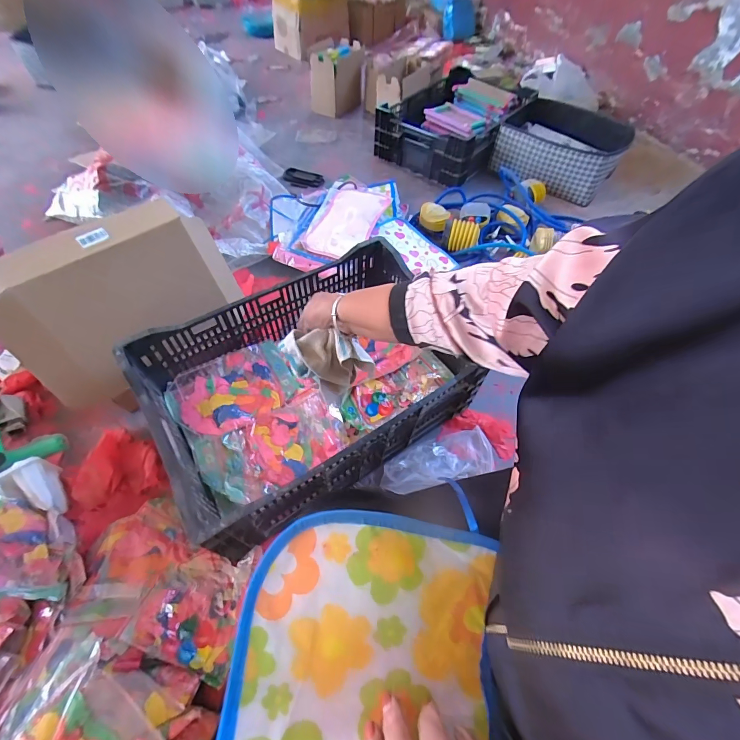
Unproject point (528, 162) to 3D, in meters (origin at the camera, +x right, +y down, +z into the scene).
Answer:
(0.591, -0.776, 1.349)

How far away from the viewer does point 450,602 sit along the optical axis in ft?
0.95

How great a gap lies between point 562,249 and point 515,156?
1371 mm

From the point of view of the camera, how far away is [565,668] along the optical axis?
16.3cm

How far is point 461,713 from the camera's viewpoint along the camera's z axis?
0.880 ft

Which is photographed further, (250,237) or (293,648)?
(250,237)

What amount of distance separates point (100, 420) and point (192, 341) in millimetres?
300

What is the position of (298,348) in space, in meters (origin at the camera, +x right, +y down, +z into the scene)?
(-0.105, -0.032, 0.526)

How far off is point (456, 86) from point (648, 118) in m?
0.91

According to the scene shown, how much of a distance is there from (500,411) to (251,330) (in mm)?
604

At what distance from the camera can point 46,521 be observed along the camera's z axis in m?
0.64

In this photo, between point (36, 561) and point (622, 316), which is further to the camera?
point (36, 561)

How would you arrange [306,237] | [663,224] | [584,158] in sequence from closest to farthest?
1. [663,224]
2. [306,237]
3. [584,158]

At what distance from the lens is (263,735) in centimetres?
24.0

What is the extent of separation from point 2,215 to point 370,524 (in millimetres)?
1993

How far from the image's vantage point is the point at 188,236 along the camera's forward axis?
786 mm

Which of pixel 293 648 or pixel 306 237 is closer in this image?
pixel 293 648

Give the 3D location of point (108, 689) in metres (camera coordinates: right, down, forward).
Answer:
(-0.359, 0.439, 0.496)

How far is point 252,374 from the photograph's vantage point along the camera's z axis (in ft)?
2.66

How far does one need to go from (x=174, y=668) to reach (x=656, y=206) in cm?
210.8

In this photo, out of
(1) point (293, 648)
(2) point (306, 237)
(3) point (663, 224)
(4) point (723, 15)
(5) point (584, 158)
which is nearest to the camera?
(3) point (663, 224)

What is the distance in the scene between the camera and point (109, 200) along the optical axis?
113.4cm

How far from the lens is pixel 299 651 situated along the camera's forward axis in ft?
0.85
